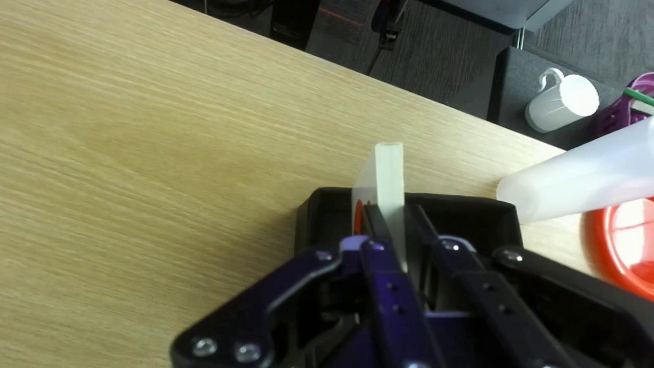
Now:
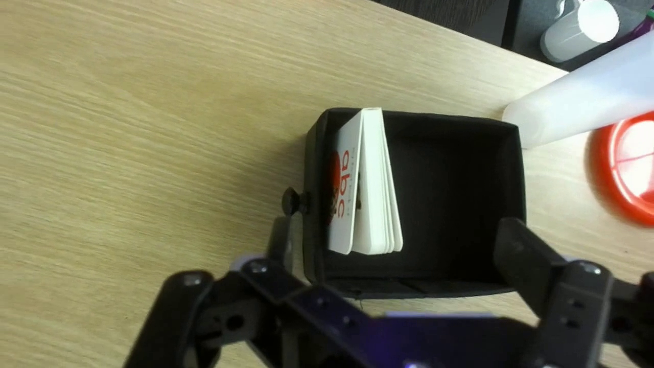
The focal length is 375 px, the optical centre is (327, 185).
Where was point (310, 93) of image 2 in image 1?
[302, 163]
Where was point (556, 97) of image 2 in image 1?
[550, 177]
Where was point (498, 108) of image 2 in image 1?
[491, 182]
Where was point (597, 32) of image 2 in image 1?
[579, 107]
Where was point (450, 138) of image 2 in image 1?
[445, 213]
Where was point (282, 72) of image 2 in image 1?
[275, 142]
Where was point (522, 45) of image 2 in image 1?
[508, 116]
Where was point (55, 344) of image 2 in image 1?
out of view
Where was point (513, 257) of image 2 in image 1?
on the gripper
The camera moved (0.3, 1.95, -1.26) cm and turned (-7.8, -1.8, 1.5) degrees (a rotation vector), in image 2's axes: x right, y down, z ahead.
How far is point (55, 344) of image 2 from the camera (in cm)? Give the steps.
Match in image 1: out of view, so can't triangulate
Estimated depth ≈ 28.6 cm
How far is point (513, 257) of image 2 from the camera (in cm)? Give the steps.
Match in image 1: it moves with the camera, so can't triangulate
Estimated depth ≈ 14.7 cm
